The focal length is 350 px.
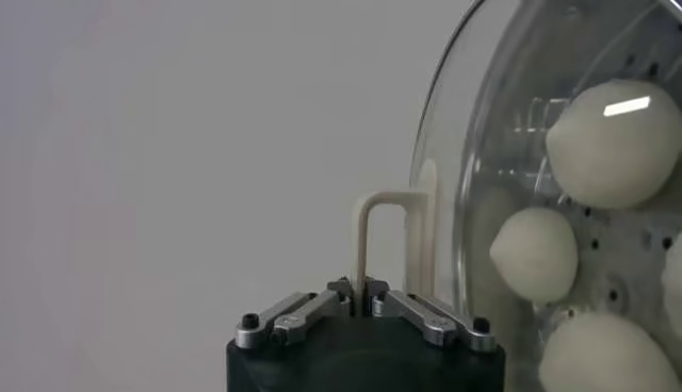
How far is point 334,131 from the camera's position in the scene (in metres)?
0.541

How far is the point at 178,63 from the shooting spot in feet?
1.763

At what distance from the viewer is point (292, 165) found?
0.544m

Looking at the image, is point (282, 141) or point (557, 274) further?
point (282, 141)

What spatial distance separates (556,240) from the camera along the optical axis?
25.9 cm

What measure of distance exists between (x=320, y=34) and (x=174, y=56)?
0.227 metres

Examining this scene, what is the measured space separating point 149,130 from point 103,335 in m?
0.332

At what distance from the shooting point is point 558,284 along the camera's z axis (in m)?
0.265

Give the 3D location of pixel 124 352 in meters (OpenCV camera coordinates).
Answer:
(-0.346, 0.239, 0.555)

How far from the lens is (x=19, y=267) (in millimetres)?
551

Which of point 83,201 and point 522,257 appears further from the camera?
point 83,201

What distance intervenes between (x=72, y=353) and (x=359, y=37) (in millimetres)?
670

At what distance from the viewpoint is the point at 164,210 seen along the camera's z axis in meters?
0.547

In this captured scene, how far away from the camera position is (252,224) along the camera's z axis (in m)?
0.548

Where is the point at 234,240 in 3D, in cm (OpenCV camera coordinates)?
(-16.6, 6.0, 54.9)

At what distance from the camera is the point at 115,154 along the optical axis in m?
0.544

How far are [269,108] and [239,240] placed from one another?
0.687ft

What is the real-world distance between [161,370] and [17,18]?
0.583m

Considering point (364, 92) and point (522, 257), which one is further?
point (364, 92)

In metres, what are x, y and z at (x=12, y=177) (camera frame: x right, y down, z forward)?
(-0.515, -0.038, 0.546)

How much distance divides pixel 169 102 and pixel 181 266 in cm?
25.5
